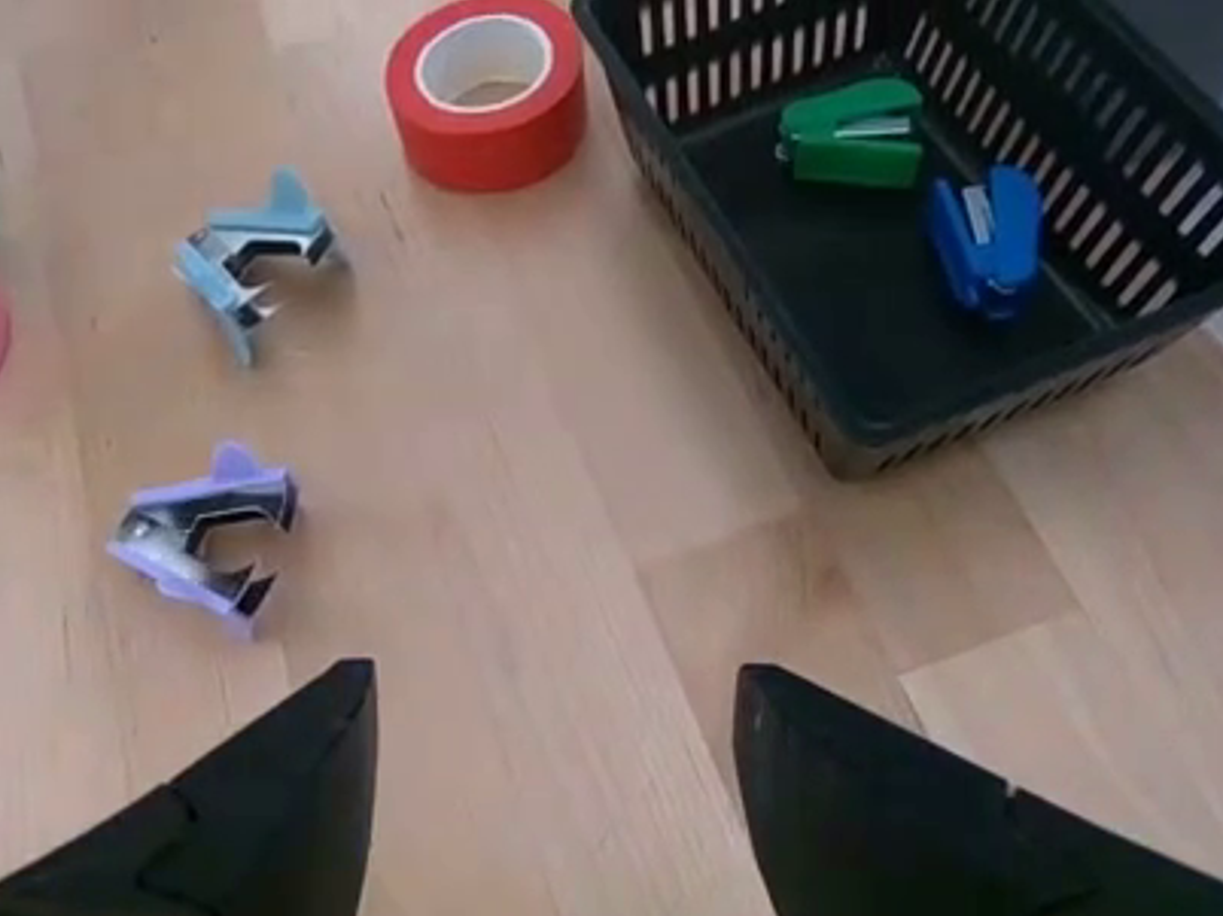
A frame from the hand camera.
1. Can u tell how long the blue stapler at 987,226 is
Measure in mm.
approx. 37mm
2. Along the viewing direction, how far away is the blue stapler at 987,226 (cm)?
approx. 26.1cm
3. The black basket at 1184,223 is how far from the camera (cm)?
approx. 23.1cm
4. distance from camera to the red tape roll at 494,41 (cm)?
approx. 31.8cm
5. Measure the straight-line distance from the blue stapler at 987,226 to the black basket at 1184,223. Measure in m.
approx. 0.044m
